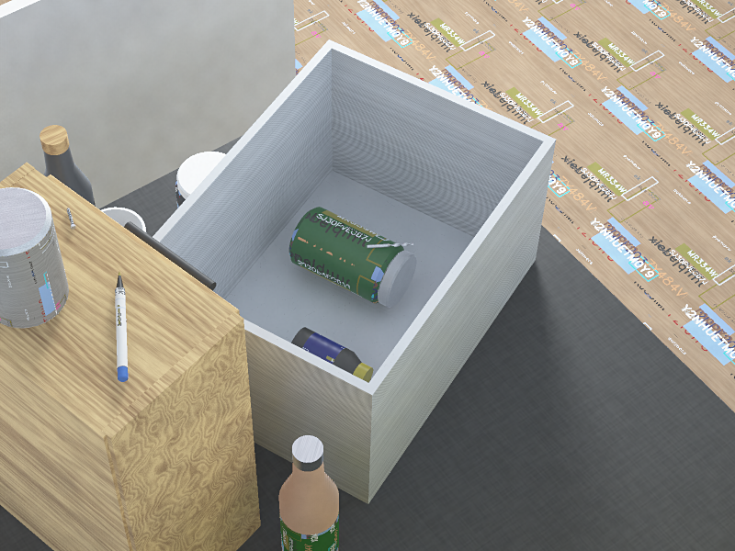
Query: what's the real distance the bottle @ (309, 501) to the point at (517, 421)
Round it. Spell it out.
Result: One foot.
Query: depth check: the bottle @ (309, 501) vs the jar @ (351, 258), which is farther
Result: The jar.
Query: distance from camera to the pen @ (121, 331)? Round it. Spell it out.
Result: Four feet.
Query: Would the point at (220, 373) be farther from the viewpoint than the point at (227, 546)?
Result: No.
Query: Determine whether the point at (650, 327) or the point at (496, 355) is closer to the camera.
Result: The point at (496, 355).
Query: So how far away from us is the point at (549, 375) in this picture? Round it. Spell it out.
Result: Six feet.
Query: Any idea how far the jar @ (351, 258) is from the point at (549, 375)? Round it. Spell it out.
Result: One foot.
